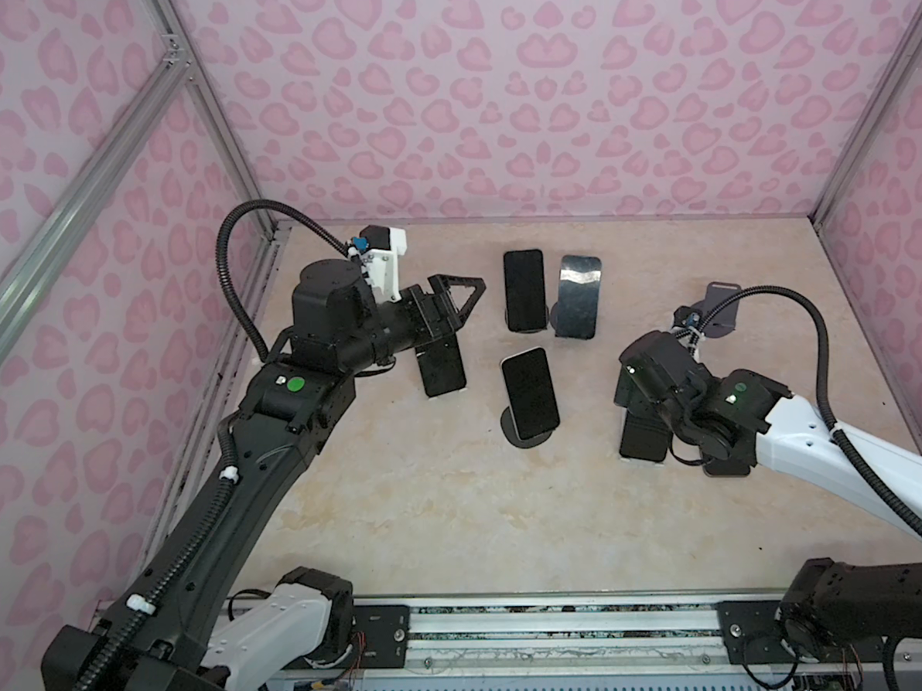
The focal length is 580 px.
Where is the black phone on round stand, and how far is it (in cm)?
(527, 376), 83.7 cm
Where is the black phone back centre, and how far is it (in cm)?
(524, 273), 99.5 cm
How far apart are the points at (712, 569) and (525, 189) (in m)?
0.755
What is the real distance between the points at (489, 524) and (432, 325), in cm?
38.1
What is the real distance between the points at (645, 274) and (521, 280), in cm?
28.7
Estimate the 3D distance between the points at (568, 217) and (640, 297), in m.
0.256
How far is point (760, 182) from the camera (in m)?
1.206
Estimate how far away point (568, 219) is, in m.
1.251
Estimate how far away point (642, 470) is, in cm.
89.2
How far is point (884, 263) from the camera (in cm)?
108.2
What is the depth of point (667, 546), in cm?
82.1
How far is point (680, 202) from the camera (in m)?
1.243
